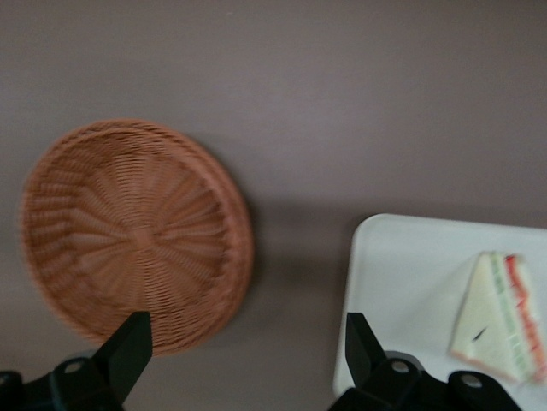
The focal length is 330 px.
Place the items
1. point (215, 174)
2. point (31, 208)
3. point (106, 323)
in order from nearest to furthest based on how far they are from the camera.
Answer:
point (215, 174), point (31, 208), point (106, 323)

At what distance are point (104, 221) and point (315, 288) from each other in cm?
29.3

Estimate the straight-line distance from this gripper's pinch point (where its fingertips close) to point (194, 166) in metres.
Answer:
0.239

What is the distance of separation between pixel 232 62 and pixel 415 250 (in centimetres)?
32.3

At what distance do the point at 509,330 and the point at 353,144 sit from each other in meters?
0.303

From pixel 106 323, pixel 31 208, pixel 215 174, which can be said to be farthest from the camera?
pixel 106 323

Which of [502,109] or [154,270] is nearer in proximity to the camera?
[502,109]

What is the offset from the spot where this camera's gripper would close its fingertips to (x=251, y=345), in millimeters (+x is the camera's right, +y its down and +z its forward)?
(-21, 134, 291)

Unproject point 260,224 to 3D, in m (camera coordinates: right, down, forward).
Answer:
(-0.020, 0.019, 0.427)

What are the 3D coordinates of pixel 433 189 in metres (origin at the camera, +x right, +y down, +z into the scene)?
(0.192, -0.025, 0.401)

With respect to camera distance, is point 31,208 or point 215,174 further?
point 31,208

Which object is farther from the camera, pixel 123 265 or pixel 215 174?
pixel 123 265

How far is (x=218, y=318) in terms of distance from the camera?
0.398 metres

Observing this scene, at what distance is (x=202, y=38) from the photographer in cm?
40.0

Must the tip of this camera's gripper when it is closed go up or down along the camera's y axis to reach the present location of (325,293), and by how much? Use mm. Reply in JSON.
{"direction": "down", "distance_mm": 57}

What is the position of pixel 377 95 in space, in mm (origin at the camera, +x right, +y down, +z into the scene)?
(120, -136, 392)

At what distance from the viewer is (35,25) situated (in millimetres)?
417

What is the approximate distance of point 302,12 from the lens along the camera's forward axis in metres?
0.386

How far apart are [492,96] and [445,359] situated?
13.02 inches

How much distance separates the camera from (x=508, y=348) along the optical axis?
0.413 meters

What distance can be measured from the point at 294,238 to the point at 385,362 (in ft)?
1.050

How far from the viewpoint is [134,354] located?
131 mm

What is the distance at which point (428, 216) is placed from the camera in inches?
16.00

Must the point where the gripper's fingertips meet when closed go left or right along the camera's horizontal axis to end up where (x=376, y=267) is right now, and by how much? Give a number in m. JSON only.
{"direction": "right", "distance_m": 0.140}

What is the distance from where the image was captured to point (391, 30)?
380 mm

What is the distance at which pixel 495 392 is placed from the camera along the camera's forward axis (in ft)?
0.297

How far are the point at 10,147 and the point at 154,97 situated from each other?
0.213 meters
